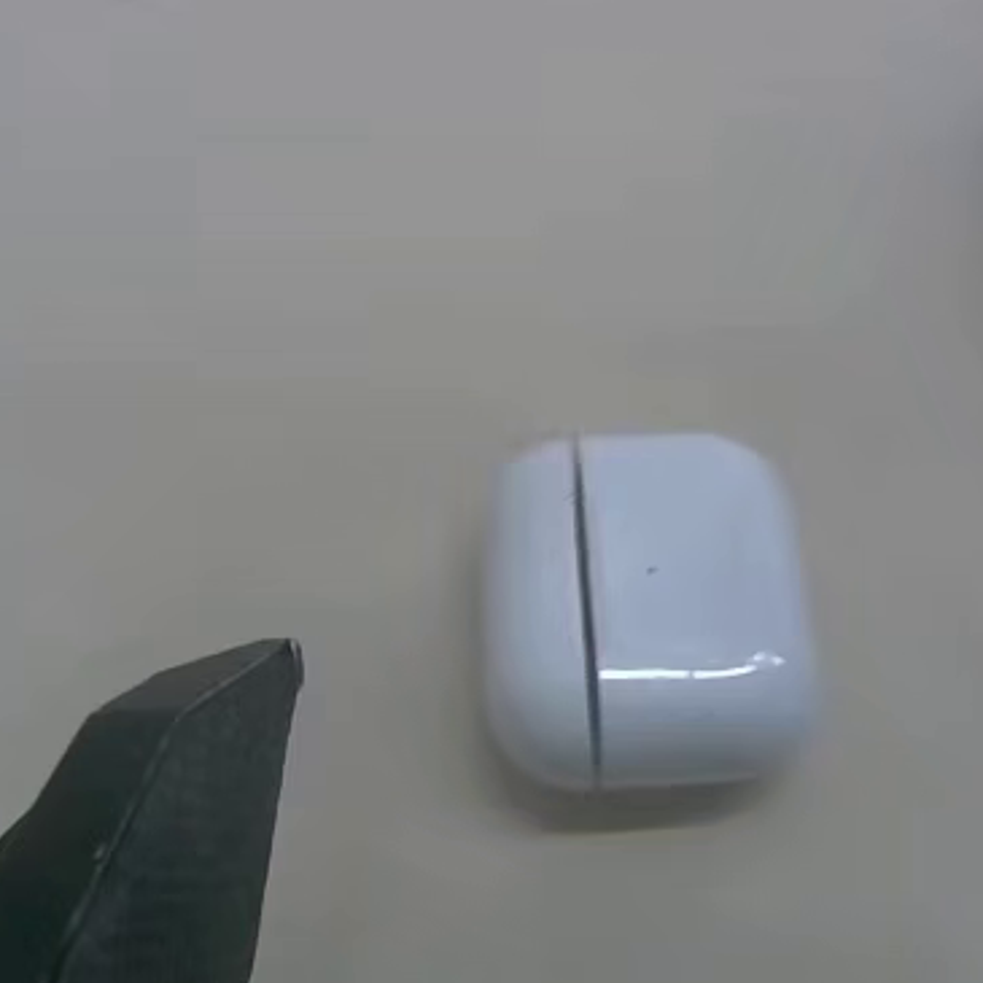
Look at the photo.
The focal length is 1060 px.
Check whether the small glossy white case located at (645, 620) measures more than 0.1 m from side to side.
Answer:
No
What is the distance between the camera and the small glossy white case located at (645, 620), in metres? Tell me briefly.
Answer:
The depth of the small glossy white case located at (645, 620) is 0.14 m.
